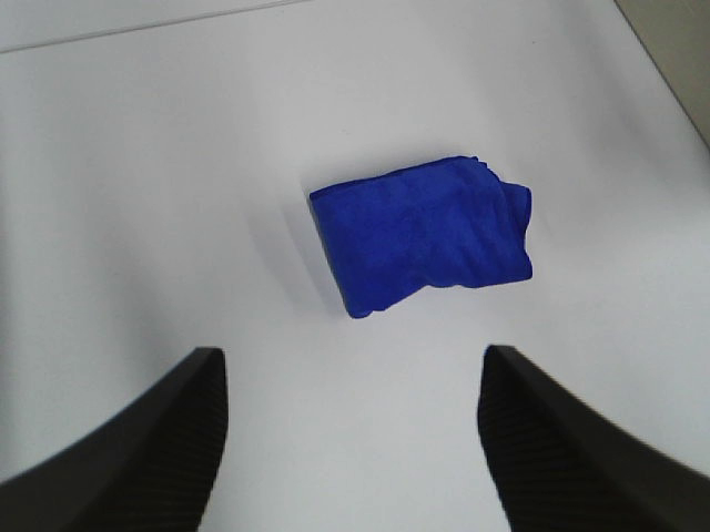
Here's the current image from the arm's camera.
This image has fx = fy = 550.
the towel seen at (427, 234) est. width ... 0.10 meters.
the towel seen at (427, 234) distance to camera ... 0.43 meters.
